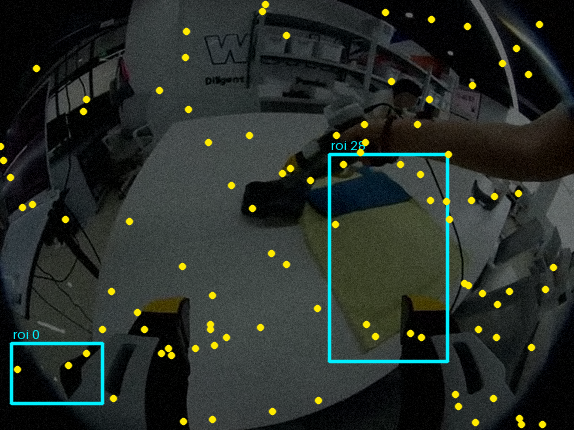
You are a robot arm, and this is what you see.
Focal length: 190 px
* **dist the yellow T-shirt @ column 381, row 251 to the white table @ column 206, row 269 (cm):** 29
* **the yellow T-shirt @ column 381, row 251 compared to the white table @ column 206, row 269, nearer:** white table
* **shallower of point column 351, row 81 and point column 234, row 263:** point column 234, row 263
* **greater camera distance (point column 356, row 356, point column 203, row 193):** point column 203, row 193
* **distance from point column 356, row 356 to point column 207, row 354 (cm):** 18
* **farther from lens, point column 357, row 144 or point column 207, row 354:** point column 357, row 144
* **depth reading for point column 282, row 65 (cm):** 211
